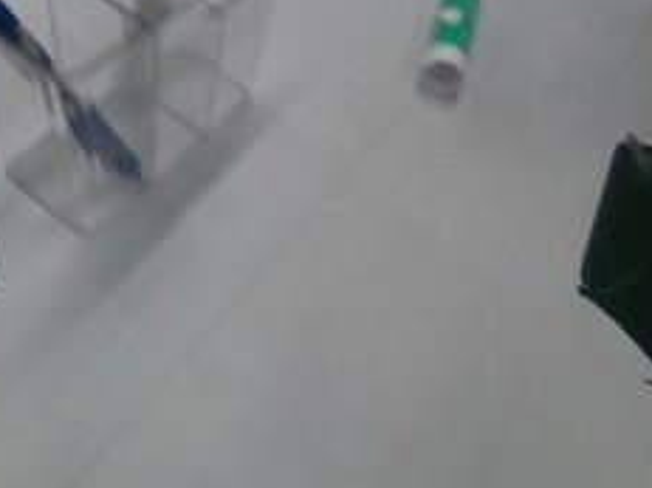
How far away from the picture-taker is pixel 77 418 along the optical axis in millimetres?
228

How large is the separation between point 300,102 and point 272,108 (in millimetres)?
17

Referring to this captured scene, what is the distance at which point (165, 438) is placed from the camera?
9.21 inches

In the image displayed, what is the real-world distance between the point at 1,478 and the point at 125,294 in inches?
3.33

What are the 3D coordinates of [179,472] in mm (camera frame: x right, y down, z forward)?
(-56, 86, 229)

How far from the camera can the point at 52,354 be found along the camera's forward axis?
238 mm

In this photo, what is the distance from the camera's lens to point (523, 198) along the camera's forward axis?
1.128ft

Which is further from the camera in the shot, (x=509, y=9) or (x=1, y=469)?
(x=509, y=9)

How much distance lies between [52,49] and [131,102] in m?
0.05

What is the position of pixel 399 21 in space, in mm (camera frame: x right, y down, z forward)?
(46, -143, 396)

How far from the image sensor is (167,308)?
260mm

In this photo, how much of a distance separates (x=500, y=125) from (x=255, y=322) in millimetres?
196

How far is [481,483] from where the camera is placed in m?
0.26

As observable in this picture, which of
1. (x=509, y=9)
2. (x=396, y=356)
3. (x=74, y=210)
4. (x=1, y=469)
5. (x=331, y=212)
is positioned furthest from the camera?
(x=509, y=9)

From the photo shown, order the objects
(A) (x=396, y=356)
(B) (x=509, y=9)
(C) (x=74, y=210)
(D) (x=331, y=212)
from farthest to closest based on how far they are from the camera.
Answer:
1. (B) (x=509, y=9)
2. (D) (x=331, y=212)
3. (A) (x=396, y=356)
4. (C) (x=74, y=210)

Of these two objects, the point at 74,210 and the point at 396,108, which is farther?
the point at 396,108

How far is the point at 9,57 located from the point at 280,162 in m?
0.15

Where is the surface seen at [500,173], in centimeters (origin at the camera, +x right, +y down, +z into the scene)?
(9.4, -3.9, 35.0)

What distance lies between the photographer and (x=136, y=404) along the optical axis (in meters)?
0.24

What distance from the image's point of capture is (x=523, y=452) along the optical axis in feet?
0.89

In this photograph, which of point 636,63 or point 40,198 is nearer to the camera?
point 40,198

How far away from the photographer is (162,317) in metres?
0.26
